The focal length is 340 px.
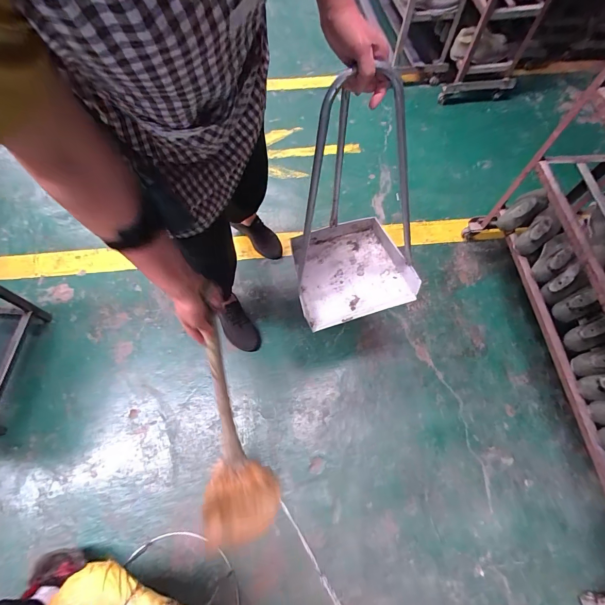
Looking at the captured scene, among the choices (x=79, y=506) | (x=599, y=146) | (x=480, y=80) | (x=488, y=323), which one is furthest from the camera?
(x=480, y=80)

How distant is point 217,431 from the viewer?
42.27 inches

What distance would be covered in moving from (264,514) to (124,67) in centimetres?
106.5

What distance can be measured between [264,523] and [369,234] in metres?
0.89

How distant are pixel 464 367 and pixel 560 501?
1.458 feet

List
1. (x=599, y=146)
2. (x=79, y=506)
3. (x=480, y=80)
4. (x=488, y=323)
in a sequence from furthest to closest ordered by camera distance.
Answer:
1. (x=480, y=80)
2. (x=599, y=146)
3. (x=488, y=323)
4. (x=79, y=506)

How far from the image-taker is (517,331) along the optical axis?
1.22 meters

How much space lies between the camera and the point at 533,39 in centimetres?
162.2

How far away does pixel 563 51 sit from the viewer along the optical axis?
6.166 feet

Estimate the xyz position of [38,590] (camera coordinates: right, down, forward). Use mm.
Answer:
(-570, 622, 730)

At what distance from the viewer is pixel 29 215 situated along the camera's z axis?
1.44m

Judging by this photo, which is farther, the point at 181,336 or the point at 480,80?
the point at 480,80

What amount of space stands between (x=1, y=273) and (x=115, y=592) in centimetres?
125.3

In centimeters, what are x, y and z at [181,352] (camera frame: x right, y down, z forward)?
(-42.9, 17.8, 119.7)

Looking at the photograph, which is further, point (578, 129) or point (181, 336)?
point (578, 129)

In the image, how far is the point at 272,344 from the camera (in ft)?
3.88

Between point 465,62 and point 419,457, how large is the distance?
5.659 feet

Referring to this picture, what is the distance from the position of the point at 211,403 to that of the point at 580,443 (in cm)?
116.8

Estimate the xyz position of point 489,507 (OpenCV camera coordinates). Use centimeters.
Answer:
(54.4, 59.8, 98.5)

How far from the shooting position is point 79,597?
558 millimetres

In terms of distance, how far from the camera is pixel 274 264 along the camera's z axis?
51.74 inches

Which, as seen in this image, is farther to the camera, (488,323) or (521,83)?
(521,83)

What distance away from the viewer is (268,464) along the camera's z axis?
1043 millimetres
